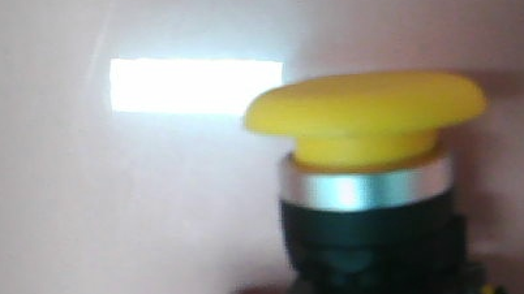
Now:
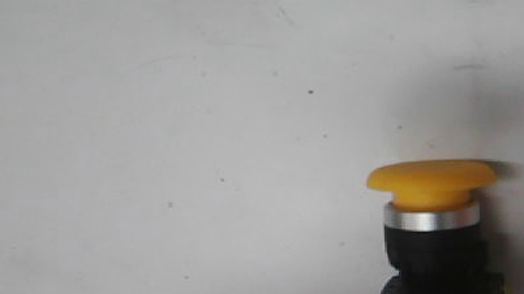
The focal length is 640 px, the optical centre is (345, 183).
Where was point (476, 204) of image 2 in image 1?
moved
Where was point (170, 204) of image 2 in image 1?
out of view
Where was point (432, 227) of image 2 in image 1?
moved
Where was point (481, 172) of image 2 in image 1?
moved
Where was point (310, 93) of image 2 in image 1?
out of view
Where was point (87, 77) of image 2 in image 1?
out of view
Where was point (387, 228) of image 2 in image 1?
moved
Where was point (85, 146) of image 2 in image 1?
out of view
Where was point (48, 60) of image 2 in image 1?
out of view
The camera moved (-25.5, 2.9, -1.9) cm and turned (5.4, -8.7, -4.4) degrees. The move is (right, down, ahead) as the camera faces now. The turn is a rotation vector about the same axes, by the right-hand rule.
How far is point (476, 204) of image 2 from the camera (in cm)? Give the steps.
Match in image 1: it moved, so can't triangulate
Depth: about 18.6 cm
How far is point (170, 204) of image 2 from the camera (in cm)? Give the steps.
Match in image 1: out of view, so can't triangulate
Depth: about 23.0 cm
